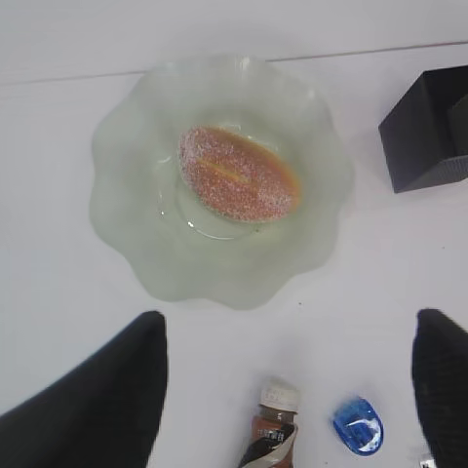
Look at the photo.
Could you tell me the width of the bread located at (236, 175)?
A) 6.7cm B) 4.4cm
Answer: A
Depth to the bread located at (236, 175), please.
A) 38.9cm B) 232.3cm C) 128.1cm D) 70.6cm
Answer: A
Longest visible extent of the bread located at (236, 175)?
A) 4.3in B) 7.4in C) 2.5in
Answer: A
